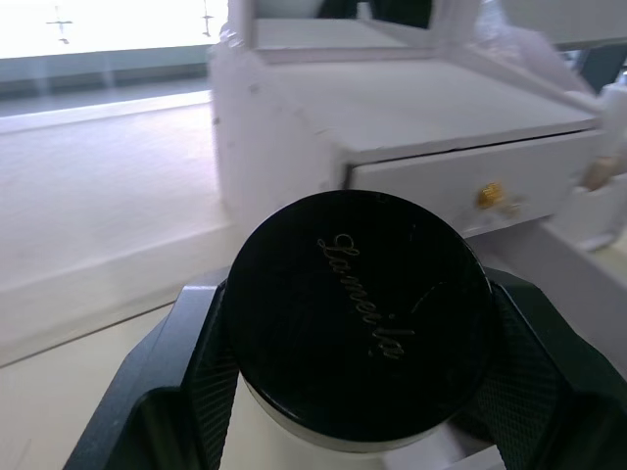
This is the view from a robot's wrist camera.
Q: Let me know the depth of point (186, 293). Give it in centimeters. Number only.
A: 7.7
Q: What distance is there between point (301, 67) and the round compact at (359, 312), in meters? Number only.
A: 0.195
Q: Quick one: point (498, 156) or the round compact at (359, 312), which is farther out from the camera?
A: point (498, 156)
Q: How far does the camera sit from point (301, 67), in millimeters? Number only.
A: 230
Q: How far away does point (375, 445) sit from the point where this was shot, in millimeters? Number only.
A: 64
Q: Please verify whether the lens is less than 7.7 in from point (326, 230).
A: yes
